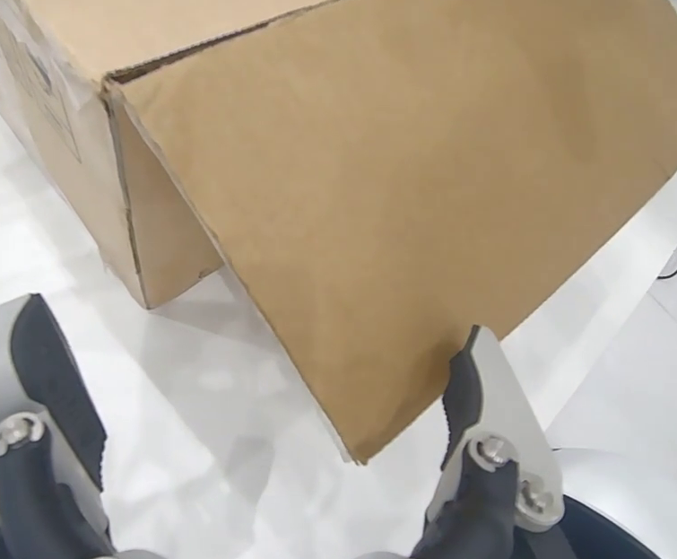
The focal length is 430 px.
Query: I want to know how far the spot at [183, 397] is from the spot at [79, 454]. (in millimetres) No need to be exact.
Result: 148
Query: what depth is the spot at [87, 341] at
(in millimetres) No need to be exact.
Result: 220
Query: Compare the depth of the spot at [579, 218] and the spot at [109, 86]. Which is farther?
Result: spot at [579, 218]
